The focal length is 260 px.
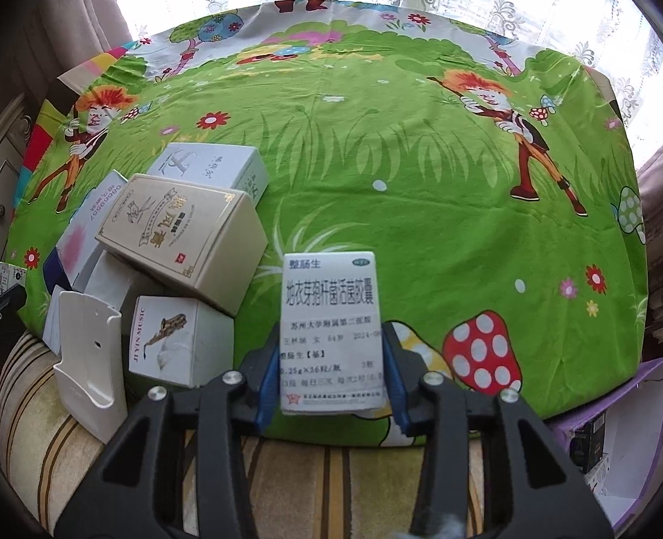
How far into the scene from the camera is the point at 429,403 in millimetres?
70

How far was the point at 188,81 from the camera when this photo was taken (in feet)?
0.902

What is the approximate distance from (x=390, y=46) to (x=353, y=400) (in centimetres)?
45.2

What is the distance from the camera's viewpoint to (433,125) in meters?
0.206

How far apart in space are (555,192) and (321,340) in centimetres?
25.5

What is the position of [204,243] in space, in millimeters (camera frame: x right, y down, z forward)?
(-55, -11, 104)

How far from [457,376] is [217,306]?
133 mm

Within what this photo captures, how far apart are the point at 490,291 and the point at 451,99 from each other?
22.5 centimetres

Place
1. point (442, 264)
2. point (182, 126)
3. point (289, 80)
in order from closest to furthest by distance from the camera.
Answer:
point (442, 264) < point (182, 126) < point (289, 80)

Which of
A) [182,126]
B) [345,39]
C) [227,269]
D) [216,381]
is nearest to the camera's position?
[216,381]

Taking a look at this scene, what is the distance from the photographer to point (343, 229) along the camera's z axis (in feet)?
0.534

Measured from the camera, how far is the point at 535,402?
112 millimetres

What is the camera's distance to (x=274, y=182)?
0.586ft

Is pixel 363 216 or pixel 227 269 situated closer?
pixel 227 269

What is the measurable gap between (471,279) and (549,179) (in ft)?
0.549

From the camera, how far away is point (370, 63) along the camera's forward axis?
0.264 metres

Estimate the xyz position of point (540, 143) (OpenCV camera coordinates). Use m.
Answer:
(0.246, -0.145, 0.207)

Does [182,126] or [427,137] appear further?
[182,126]

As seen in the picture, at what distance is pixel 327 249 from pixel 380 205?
0.047 metres

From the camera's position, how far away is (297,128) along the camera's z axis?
0.203m

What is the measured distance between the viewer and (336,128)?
0.662ft

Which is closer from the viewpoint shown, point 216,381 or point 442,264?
point 216,381

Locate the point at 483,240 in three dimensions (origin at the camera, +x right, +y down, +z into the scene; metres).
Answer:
(0.104, -0.019, 0.157)
